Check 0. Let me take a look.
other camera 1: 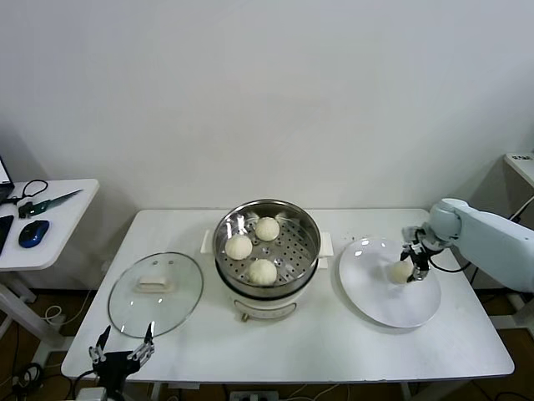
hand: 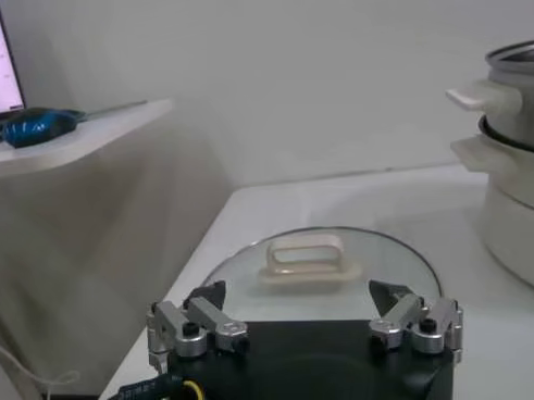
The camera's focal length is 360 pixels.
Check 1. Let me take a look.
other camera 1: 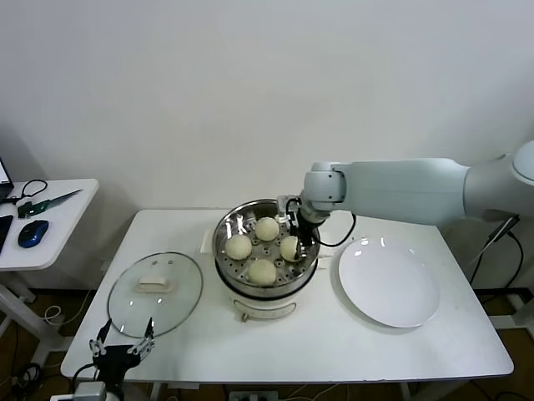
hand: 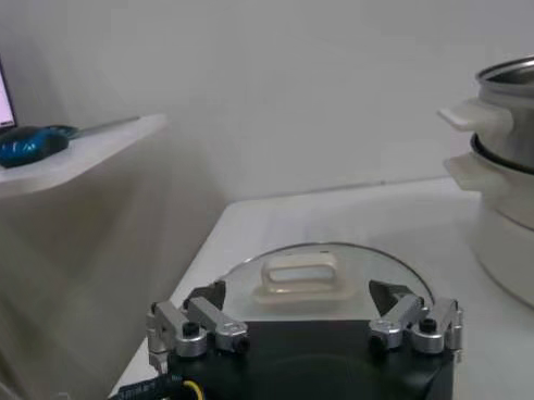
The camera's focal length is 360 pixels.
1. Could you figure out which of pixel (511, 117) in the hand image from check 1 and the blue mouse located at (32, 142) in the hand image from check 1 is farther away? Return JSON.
{"value": "blue mouse located at (32, 142) in the hand image from check 1"}
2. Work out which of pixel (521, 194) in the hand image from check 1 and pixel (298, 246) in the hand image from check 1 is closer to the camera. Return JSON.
{"value": "pixel (521, 194) in the hand image from check 1"}
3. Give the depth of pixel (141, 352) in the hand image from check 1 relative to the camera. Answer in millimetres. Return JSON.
{"value_mm": 397}
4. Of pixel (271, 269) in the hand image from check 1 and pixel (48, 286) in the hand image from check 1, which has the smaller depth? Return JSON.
{"value": "pixel (271, 269) in the hand image from check 1"}
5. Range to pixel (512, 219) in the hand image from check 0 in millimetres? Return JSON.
{"value_mm": 334}
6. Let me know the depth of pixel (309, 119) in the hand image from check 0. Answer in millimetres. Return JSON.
{"value_mm": 685}
